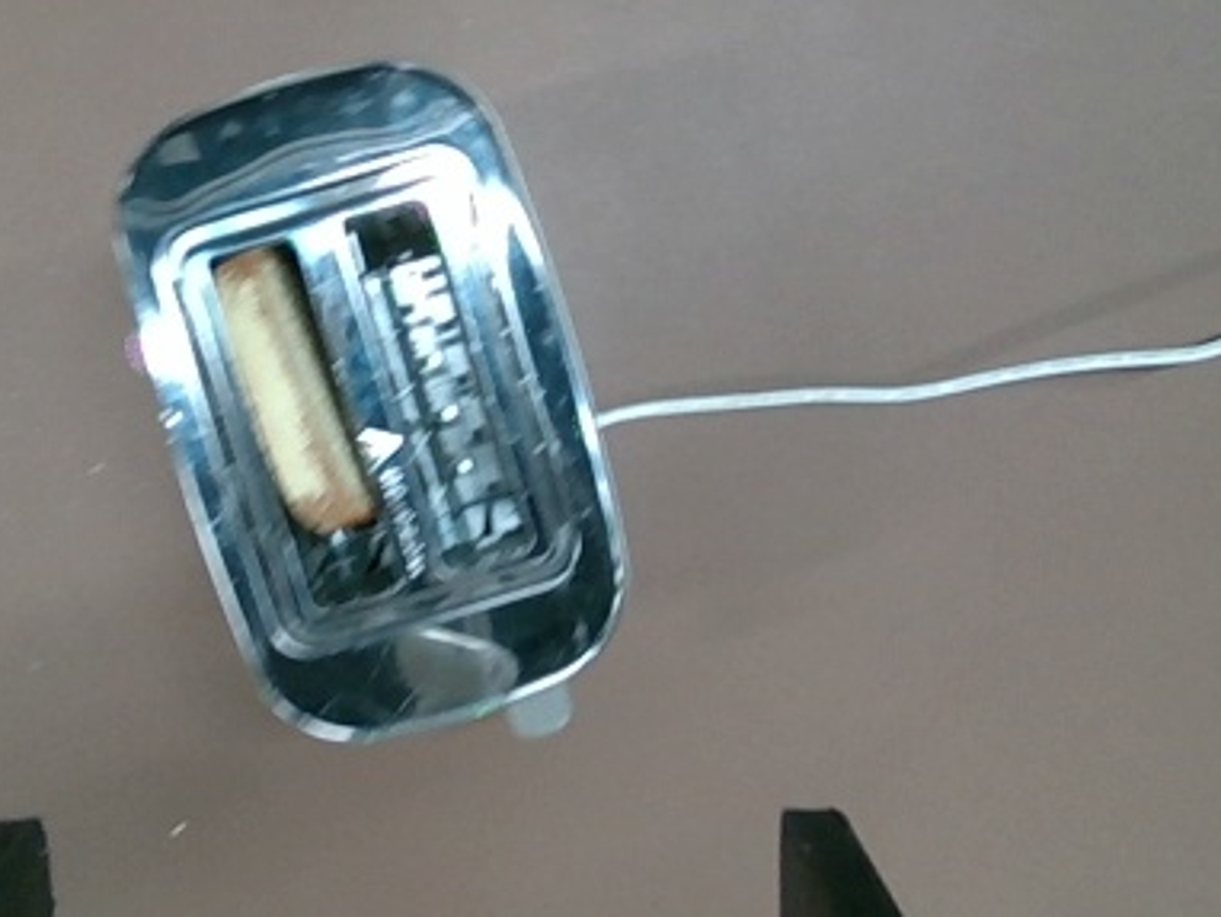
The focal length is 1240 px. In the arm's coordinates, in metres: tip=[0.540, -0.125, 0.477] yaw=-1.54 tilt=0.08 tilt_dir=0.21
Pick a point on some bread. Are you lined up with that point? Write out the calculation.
Bread: pixel (292, 391)
Spot straight below the gripper: (475, 509)
Gap right in the image ~ -0.068 m
Gap up in the image ~ 0.046 m
Image right, in the arm's axes = (cos(yaw), sin(yaw)) = (cos(-1.54), sin(-1.54)) = (0.031, -1.000)
Image up, in the arm's axes = (-sin(yaw), cos(yaw)) = (1.000, 0.031)
Move = gap right * image right + gap up * image up = -0.068 * (0.031, -1.000) + 0.046 * (1.000, 0.031) = (0.044, 0.069) m
Target = tip + move = (0.540, -0.125) + (0.044, 0.069) = (0.584, -0.056) m
Length of the move = sqrt(0.044**2 + 0.069**2) = 0.082 m
Lined up (within 0.02 m)? 0.082 >= 0.02, so no
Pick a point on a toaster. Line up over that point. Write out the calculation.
Toaster: pixel (375, 397)
Spot straight below the gripper: (475, 509)
Gap right in the image ~ -0.036 m
Gap up in the image ~ 0.044 m
Image right, in the arm's axes = (cos(yaw), sin(yaw)) = (cos(-1.54), sin(-1.54)) = (0.031, -1.000)
Image up, in the arm's axes = (-sin(yaw), cos(yaw)) = (1.000, 0.031)
Move = gap right * image right + gap up * image up = -0.036 * (0.031, -1.000) + 0.044 * (1.000, 0.031) = (0.043, 0.037) m
Target = tip + move = (0.540, -0.125) + (0.043, 0.037) = (0.583, -0.088) m
Length of the move = sqrt(0.043**2 + 0.037**2) = 0.057 m
Lined up to begin with (within 0.02 m)? 0.057 >= 0.02, so no
